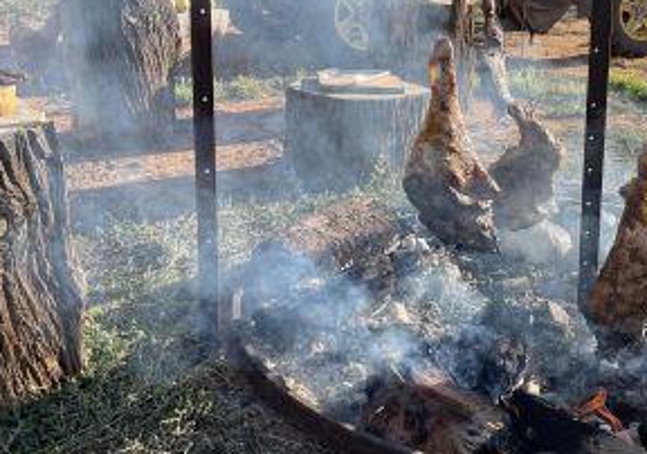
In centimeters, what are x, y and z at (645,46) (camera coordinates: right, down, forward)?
(394, -222, 1140)

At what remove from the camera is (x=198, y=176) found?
4001 millimetres

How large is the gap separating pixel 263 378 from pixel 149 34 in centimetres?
474

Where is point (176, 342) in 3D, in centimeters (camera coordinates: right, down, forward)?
(-66, 52, 447)

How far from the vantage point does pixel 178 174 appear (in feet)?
23.7

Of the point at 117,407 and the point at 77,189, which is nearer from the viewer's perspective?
the point at 117,407

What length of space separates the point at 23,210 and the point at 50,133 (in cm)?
32

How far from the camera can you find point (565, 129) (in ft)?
27.4

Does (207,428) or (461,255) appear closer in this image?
(207,428)

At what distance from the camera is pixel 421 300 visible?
443 centimetres

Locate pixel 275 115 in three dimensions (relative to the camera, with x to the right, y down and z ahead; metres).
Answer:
(-0.43, -1.02, 8.92)

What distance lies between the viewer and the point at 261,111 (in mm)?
9070

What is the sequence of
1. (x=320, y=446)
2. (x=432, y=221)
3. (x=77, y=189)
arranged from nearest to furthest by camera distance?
(x=320, y=446) → (x=432, y=221) → (x=77, y=189)

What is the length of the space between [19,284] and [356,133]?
11.2 ft

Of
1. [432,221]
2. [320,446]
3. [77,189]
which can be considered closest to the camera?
[320,446]

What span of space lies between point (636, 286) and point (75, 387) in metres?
2.31

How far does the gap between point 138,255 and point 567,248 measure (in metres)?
2.39

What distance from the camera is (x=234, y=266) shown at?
520cm

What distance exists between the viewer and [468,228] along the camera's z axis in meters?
4.27

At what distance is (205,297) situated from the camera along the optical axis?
4231 millimetres

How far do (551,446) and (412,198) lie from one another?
1369 mm

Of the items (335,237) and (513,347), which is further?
(335,237)

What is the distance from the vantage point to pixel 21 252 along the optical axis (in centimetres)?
380
